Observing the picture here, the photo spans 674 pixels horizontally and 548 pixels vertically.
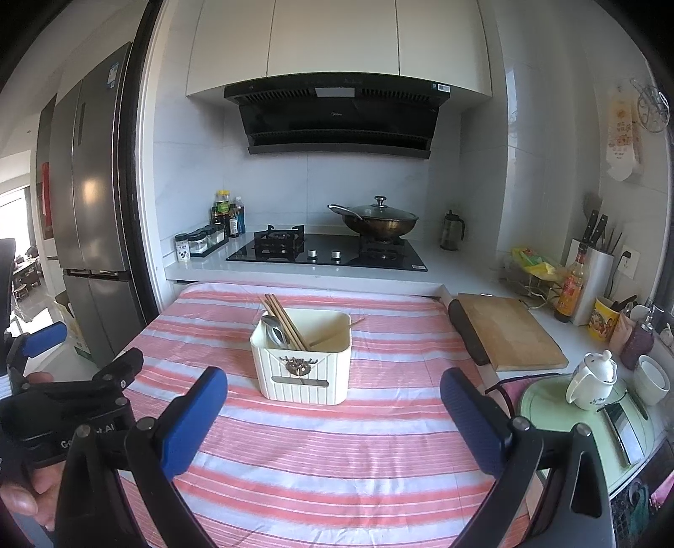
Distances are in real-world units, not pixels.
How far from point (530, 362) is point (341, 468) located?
1.359 ft

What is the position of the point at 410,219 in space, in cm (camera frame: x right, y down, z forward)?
(29.9, -27.7, 94.6)

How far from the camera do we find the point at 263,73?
27.85 inches

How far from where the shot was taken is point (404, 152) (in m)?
1.064

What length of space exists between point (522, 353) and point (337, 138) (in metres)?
1.102

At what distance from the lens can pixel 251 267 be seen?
88.2 cm

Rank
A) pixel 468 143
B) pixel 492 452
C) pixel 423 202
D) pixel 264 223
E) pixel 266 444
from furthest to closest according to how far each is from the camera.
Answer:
1. pixel 264 223
2. pixel 423 202
3. pixel 468 143
4. pixel 266 444
5. pixel 492 452

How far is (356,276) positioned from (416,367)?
0.387 m

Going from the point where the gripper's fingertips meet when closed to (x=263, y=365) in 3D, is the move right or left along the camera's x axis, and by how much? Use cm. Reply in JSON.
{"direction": "left", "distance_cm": 11.5}

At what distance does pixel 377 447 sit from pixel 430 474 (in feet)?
0.324

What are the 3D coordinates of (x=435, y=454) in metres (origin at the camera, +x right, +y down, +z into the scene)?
(0.162, 0.260, 0.329)

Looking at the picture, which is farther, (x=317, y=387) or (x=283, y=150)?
(x=283, y=150)

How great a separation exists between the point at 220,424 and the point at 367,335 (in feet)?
1.306

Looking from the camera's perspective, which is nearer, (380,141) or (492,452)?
(492,452)

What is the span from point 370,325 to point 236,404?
38.9cm

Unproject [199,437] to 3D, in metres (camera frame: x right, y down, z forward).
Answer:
(-0.056, 0.061, 0.085)

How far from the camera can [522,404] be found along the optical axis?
0.316 meters

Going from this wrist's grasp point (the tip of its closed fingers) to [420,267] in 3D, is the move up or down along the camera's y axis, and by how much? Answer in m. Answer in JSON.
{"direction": "up", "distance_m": 0.123}

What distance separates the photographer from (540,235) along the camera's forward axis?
0.715m

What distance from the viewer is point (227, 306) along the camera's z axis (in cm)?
73.7

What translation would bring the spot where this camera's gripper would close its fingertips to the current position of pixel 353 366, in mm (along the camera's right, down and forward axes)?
(42, 121, 398)

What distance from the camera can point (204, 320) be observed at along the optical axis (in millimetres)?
662

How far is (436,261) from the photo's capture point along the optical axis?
39.28 inches

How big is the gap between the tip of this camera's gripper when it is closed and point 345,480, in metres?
0.292

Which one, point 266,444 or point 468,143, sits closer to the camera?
point 266,444

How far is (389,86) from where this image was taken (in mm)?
721

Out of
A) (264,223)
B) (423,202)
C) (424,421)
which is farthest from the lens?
(264,223)
